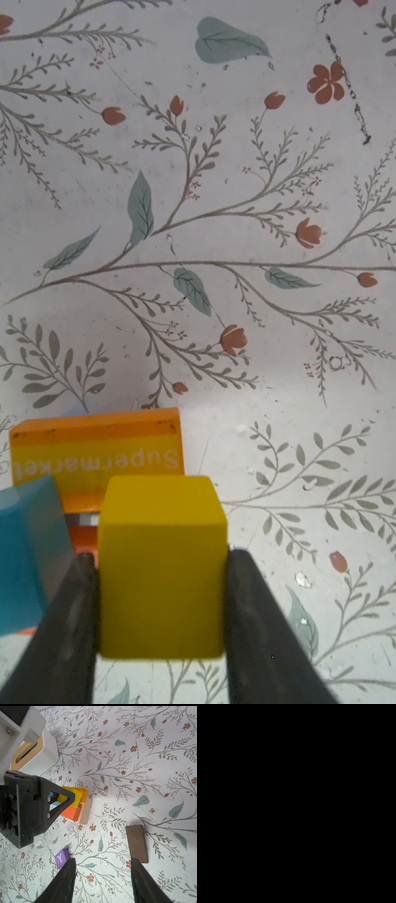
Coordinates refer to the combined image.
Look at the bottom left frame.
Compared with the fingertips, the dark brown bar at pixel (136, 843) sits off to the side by 61 mm to the right.
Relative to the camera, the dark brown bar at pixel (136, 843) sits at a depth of 194 mm.
